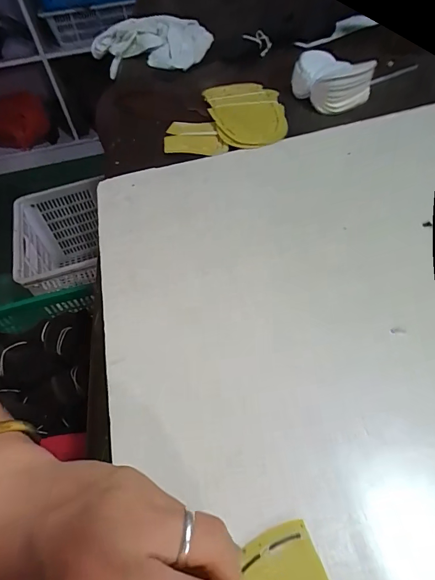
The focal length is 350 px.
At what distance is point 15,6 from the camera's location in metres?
1.623

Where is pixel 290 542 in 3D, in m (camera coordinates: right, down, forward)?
(0.039, 0.135, 0.187)

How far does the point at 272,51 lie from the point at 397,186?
0.417m

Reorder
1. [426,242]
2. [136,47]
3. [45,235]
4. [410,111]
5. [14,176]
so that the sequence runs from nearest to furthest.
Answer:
1. [410,111]
2. [426,242]
3. [136,47]
4. [45,235]
5. [14,176]

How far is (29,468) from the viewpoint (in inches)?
6.88

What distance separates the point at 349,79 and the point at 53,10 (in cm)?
179.7

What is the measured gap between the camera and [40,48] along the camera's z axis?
1738 mm

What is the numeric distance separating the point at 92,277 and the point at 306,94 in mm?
760

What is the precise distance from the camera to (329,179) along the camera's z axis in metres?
0.476

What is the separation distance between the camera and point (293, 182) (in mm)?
470

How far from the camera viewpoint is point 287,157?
44.8 cm

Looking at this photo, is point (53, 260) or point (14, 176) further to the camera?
point (14, 176)

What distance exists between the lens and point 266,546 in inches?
7.36

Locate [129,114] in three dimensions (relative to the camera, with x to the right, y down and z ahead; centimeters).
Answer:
(-14.6, -29.2, 57.9)

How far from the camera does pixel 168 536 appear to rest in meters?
0.147

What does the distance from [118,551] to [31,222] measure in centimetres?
138.0

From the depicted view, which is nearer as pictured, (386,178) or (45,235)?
(386,178)

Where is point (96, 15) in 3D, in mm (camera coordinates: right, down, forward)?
(-556, -1257, 1599)

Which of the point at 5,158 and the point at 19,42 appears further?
the point at 5,158

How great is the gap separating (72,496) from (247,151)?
1.342 ft

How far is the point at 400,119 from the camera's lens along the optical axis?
0.449 m

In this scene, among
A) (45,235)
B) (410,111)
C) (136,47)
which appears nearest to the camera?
(410,111)

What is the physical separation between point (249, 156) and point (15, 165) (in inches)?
80.06
